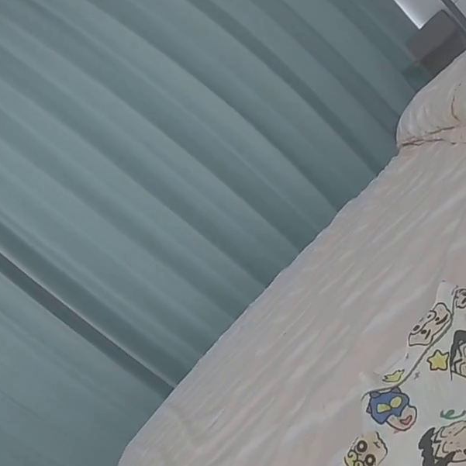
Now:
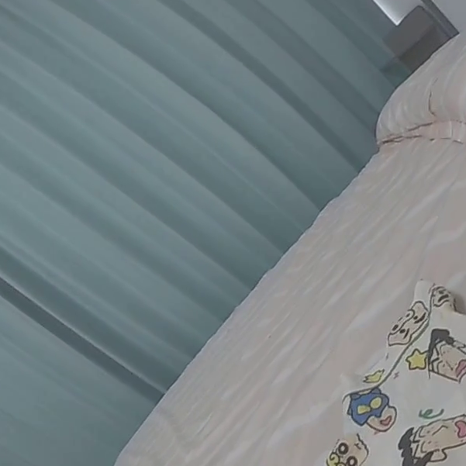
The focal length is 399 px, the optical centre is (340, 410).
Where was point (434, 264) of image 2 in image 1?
[456, 266]
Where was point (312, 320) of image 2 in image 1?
[329, 318]
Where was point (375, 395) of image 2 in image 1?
[395, 394]
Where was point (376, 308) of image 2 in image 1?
[396, 308]
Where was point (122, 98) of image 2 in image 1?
[144, 91]
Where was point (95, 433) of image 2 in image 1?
[103, 424]
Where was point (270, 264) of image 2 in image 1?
[285, 263]
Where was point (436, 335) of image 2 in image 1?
[459, 336]
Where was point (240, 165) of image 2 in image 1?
[259, 162]
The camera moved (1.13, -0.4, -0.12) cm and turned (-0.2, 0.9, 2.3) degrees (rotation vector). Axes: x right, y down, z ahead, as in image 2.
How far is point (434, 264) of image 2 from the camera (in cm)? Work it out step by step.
Match in image 1: (456, 266)
Lens distortion: too large to triangulate
Depth ~ 41.7 cm
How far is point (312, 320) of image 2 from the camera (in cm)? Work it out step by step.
Match in image 1: (329, 318)
Lens distortion: small
With the camera's turn undone = (329, 318) rotated by (0.2, -0.9, -2.3) degrees = (319, 317)
Disparity in x = 319 - 312 = 7 px, too small to triangulate
Depth ~ 61.1 cm
